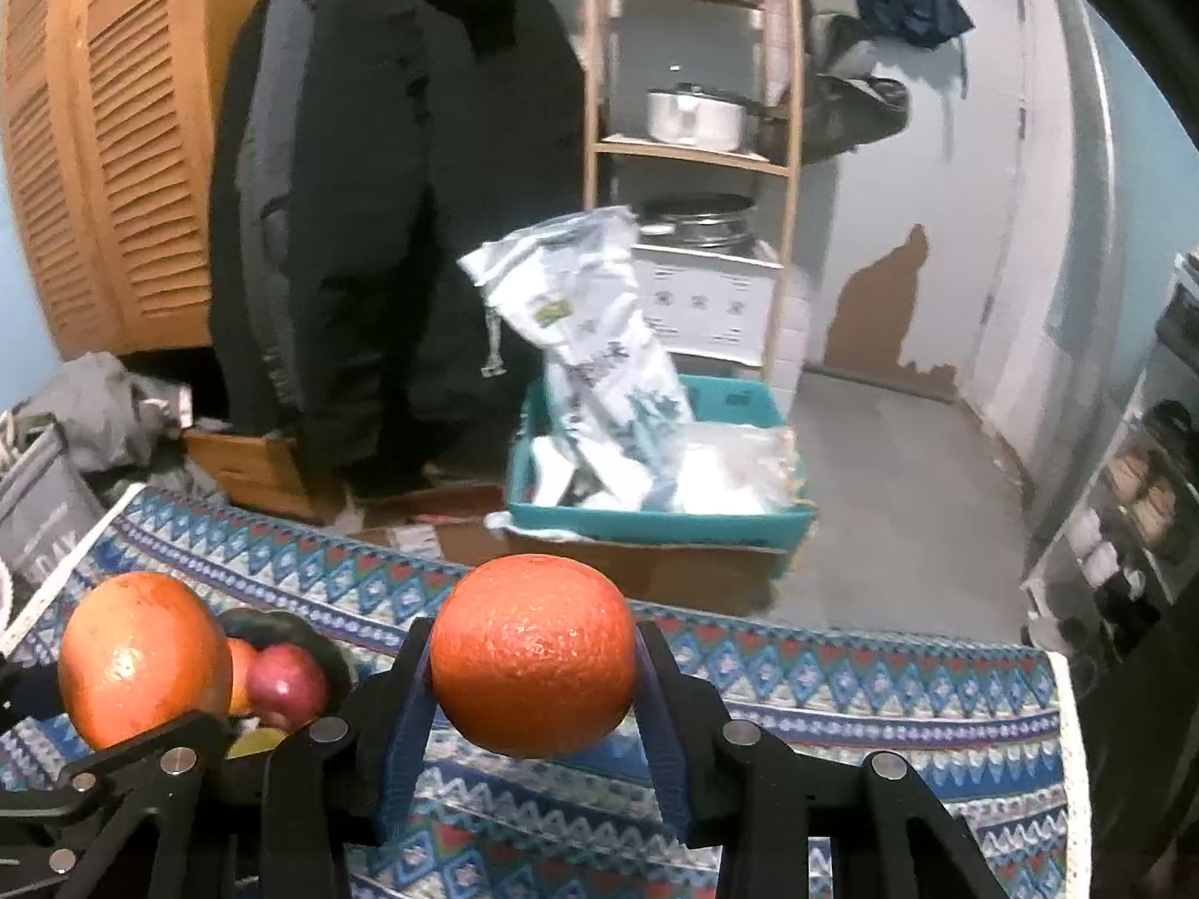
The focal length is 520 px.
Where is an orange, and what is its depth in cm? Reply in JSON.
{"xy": [535, 634], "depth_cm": 9.2}
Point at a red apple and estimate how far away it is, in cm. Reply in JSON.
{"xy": [288, 687], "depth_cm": 32.4}
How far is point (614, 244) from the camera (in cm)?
56.0
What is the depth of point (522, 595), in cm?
9.7
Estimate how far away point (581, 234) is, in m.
0.53
